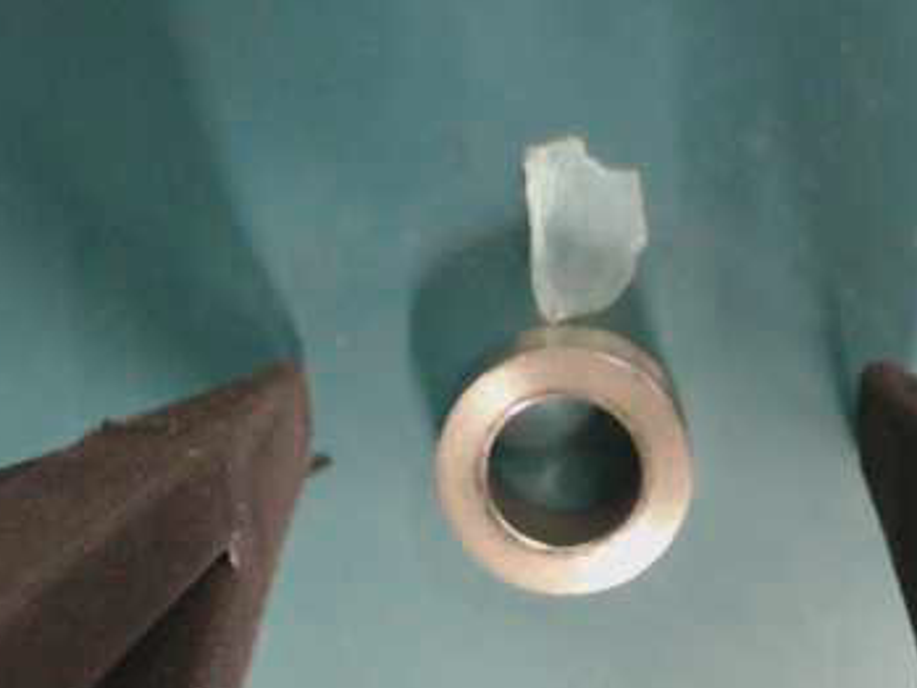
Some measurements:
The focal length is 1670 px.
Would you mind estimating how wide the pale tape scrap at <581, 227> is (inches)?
0.4in wide.
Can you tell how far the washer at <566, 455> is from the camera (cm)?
About 16.4cm from the camera.
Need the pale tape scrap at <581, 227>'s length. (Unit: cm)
close to 1.7cm
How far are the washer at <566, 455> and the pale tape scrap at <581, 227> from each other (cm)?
Just about 2.3cm.
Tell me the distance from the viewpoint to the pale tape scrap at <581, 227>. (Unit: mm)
Looks like 157mm.
